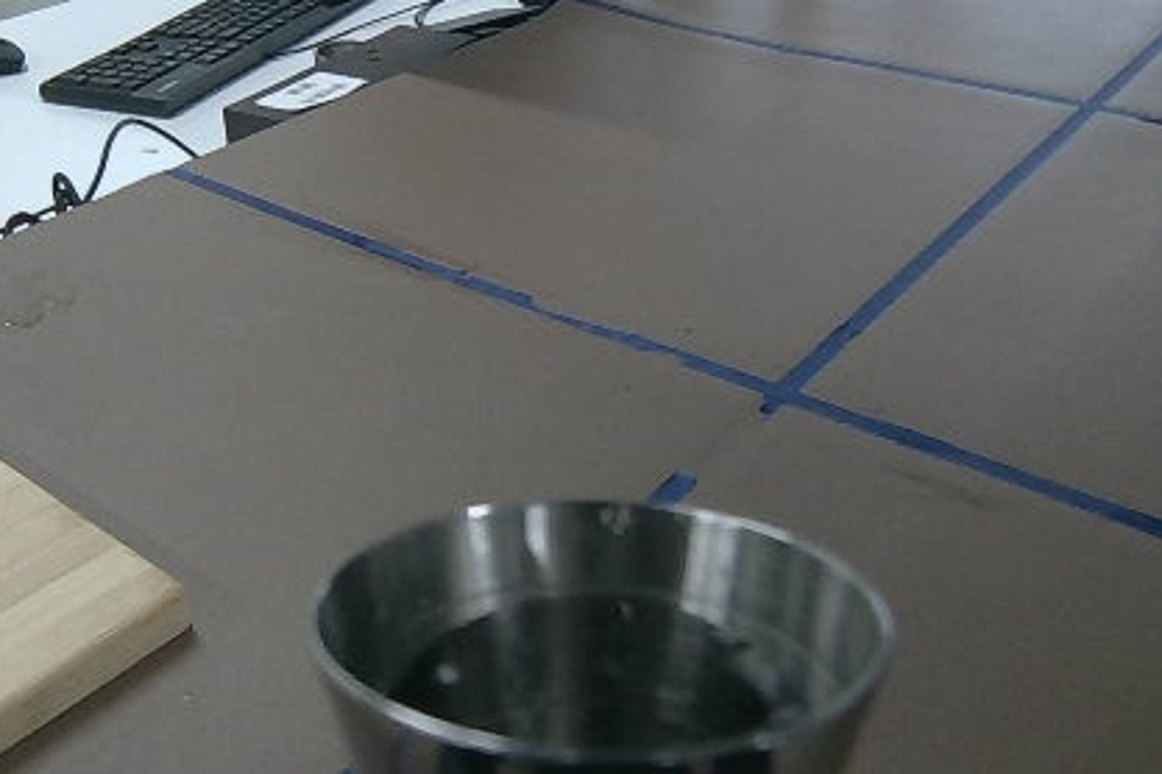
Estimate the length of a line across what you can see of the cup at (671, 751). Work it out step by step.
True size ≈ 3.8 cm
Edges: (352, 751), (848, 751)
Apparent size = 848 - 352 = 496 px
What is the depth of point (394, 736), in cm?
9.3
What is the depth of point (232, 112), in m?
0.946
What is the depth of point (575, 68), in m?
0.892
